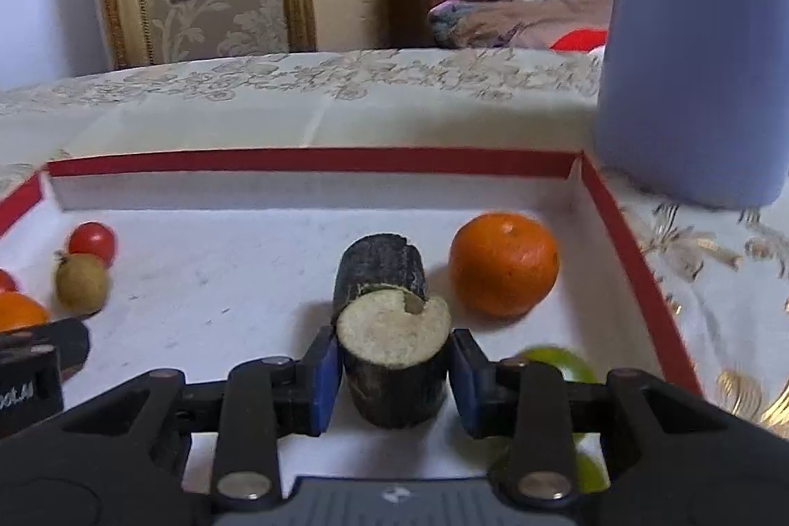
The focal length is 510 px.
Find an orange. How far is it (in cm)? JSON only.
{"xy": [502, 260], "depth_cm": 18.7}
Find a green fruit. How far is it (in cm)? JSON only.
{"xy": [82, 282], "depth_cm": 19.8}
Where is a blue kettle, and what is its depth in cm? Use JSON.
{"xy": [712, 71], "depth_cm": 24.1}
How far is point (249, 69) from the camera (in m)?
0.50
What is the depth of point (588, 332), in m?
0.19
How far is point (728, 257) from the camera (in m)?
0.23
